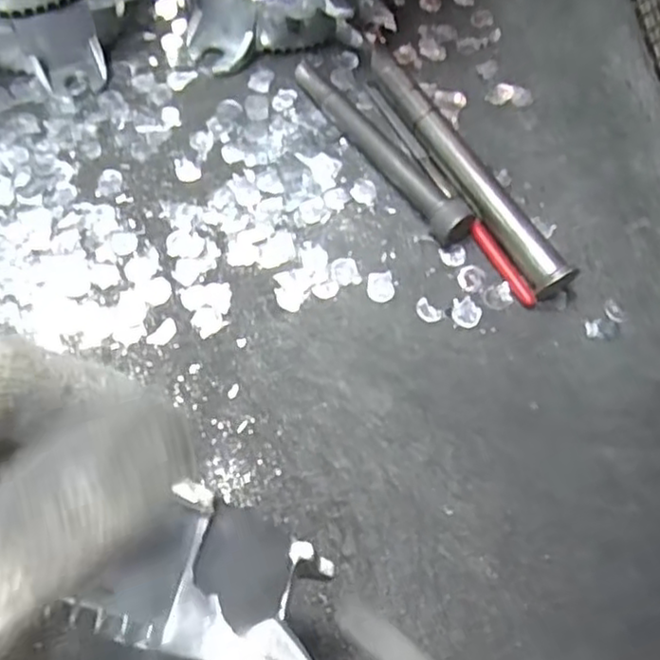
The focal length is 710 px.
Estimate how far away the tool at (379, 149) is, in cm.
41.0
